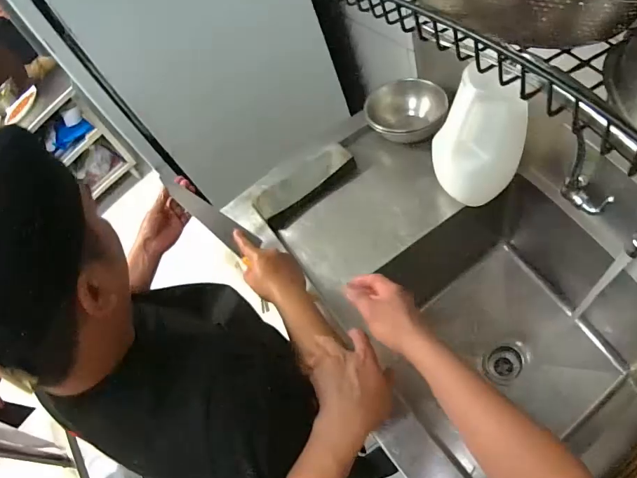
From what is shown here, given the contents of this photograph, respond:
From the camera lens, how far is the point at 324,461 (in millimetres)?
378

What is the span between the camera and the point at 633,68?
0.265 meters

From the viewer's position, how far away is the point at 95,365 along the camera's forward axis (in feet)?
1.147

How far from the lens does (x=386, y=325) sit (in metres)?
0.498

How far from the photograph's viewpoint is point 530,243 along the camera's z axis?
926 millimetres

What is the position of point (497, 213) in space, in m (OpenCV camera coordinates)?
(0.423, -0.072, 0.969)

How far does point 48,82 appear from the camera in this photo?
6.069 feet

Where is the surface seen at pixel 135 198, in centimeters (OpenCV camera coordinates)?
(-90.1, -22.4, 198.7)

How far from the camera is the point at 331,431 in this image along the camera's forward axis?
40.1 cm

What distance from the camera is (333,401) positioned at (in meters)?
0.431

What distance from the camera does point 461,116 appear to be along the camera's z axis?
2.078 ft
